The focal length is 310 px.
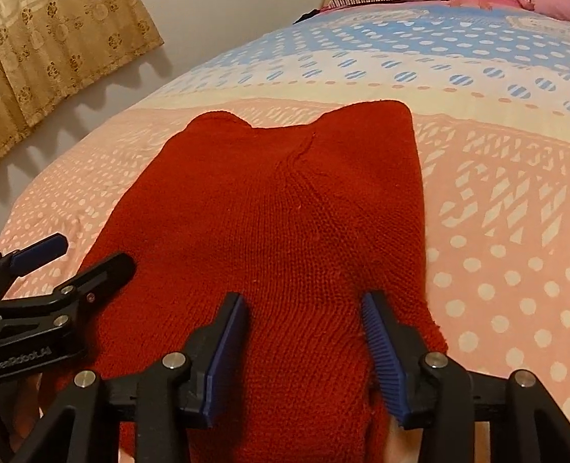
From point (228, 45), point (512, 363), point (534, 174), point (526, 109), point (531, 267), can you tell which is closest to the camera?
point (512, 363)

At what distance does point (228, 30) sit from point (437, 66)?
72.06 inches

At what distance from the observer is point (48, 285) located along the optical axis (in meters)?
0.242

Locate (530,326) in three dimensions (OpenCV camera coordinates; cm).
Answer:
(11.4, 4.6, 10.8)

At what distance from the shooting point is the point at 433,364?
70 millimetres

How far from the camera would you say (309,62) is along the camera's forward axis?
0.485 metres

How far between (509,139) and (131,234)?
292 mm

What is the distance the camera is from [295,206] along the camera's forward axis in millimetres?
146

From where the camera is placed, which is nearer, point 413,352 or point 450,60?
point 413,352

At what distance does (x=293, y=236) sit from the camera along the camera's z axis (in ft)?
0.443

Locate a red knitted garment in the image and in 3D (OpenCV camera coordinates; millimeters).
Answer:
(279, 256), at (-2, 11, 130)

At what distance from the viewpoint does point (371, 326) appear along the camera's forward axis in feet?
0.322

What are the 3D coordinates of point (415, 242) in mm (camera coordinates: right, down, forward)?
(57, 5, 129)

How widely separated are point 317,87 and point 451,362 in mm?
393

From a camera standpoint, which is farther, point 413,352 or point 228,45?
point 228,45

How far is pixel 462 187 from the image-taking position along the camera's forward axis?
0.185 meters

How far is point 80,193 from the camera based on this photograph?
1.260ft

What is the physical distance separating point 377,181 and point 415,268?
5.4 centimetres

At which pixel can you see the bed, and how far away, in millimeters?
(553,277), 118 millimeters
